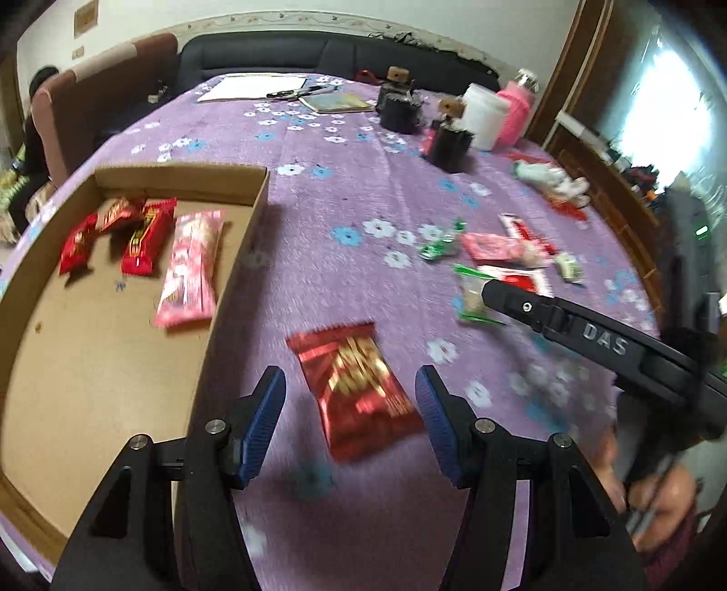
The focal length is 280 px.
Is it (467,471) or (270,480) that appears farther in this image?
(270,480)

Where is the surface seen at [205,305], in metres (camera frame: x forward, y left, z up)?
(0.148, 0.084, -0.004)

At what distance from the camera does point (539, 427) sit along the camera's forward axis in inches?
5.96

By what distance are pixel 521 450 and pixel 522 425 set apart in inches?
4.53

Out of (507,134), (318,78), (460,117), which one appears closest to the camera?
(460,117)

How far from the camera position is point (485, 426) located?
7.4 cm

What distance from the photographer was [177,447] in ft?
0.222

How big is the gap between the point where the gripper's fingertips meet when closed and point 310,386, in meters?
0.023

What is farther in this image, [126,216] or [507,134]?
[507,134]

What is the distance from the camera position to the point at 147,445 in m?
0.061

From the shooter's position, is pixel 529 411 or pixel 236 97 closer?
pixel 529 411

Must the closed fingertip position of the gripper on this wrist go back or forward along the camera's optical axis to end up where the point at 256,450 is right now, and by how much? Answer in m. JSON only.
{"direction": "back", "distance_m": 0.056}

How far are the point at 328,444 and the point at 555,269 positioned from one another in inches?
11.67

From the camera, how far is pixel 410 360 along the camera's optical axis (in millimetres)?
167

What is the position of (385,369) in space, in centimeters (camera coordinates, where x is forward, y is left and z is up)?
(14.0, -1.8, -3.6)

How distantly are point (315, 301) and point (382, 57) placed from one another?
1.439 meters

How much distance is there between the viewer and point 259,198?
0.174 m

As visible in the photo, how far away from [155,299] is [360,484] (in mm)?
166

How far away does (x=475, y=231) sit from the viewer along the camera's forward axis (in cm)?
25.4

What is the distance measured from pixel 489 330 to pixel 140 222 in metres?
0.276

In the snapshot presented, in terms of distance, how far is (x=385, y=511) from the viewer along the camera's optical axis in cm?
11.4

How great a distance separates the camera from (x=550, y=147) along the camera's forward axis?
3.376 feet

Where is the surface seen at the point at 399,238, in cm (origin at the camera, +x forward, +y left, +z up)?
(22.6, -4.1, 5.0)

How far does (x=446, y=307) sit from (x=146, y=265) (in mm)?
214

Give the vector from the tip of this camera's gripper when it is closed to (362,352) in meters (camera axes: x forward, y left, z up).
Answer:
(0.013, -0.007, 0.007)

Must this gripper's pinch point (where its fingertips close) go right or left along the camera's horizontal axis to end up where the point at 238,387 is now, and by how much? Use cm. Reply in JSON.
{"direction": "left", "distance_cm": 6.0}

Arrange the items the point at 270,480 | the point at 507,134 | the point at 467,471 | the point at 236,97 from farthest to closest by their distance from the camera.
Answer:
1. the point at 507,134
2. the point at 236,97
3. the point at 270,480
4. the point at 467,471
